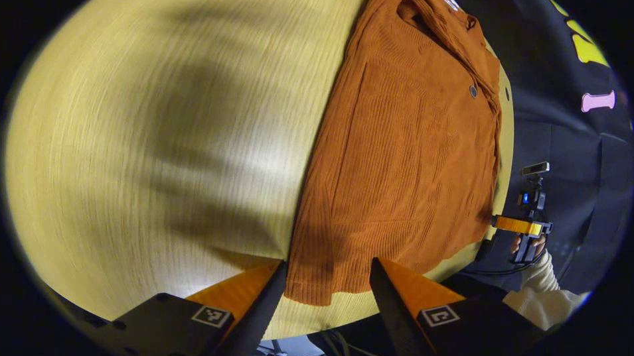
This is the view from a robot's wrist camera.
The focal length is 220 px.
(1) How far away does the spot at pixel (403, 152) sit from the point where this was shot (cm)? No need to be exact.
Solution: 19 centimeters
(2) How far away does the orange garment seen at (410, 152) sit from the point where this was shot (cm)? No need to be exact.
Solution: 19 centimeters
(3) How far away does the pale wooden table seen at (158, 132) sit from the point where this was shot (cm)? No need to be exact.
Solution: 10 centimeters
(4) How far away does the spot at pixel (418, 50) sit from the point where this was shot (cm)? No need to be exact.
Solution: 18 centimeters
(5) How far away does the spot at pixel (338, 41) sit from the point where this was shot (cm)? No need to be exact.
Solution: 13 centimeters
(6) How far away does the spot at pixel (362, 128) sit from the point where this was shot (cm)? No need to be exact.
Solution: 16 centimeters
